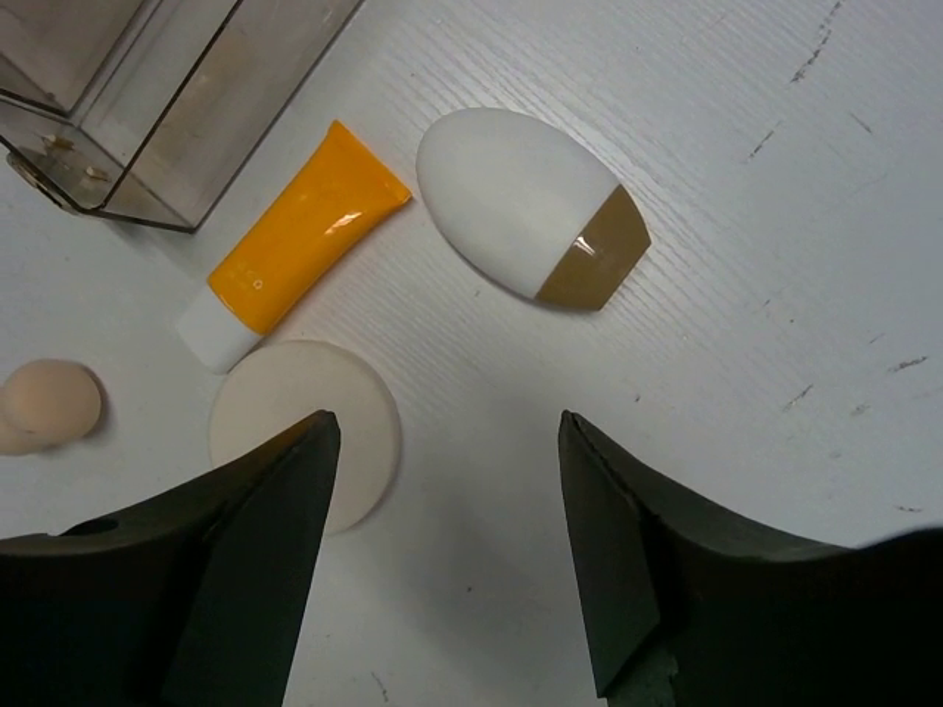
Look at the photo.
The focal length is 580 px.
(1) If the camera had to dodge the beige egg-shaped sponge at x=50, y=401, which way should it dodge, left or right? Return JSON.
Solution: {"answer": "right"}
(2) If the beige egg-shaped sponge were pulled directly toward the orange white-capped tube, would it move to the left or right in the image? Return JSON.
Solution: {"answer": "right"}
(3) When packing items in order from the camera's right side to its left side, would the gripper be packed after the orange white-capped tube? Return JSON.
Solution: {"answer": "no"}
